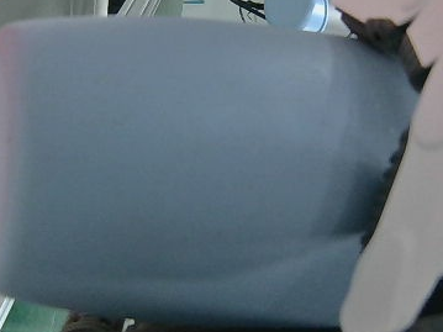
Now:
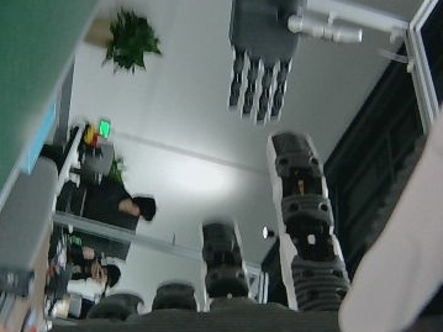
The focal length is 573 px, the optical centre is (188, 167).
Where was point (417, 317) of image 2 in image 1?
on the gripper
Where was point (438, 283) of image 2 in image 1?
on the gripper
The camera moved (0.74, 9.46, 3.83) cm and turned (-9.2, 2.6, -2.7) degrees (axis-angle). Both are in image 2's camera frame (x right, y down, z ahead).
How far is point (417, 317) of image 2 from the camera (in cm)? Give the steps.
Same point in image 1: it moves with the camera, so can't triangulate
Estimated depth ≈ 7.1 cm
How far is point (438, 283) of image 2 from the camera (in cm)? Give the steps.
Same point in image 1: it moves with the camera, so can't triangulate
Estimated depth ≈ 7.1 cm
